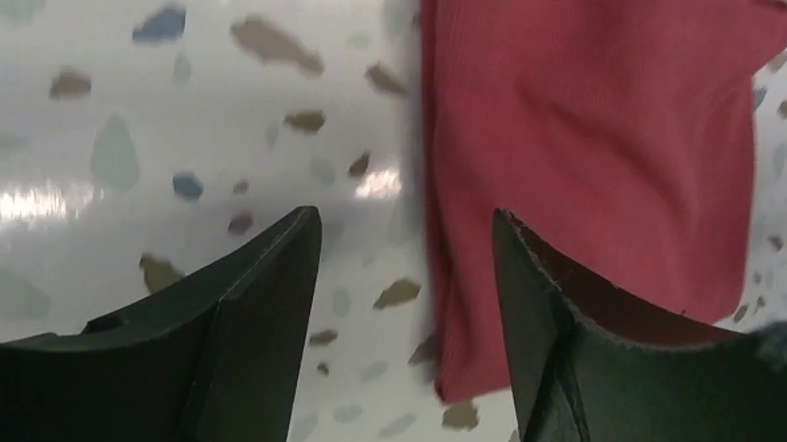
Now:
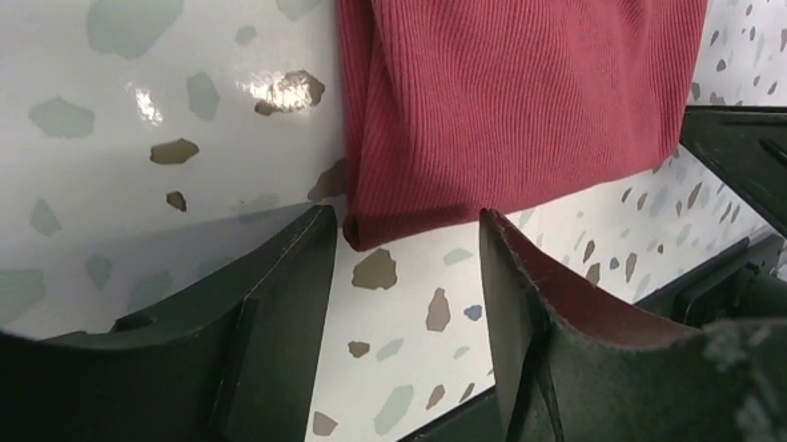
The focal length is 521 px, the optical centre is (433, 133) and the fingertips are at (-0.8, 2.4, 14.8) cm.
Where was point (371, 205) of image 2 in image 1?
[453, 366]
